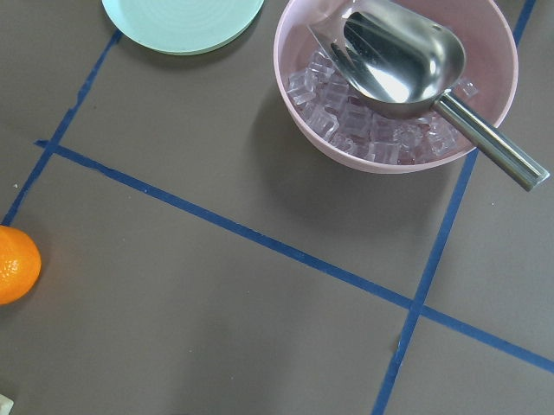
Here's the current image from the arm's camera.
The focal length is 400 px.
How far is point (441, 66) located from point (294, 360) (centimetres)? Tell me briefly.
About 28.5 centimetres.
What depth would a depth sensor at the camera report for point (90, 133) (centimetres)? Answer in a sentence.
It's about 41.8 centimetres away.
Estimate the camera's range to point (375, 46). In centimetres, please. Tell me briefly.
34.4 centimetres, roughly.
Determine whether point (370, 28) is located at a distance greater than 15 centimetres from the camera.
Yep.
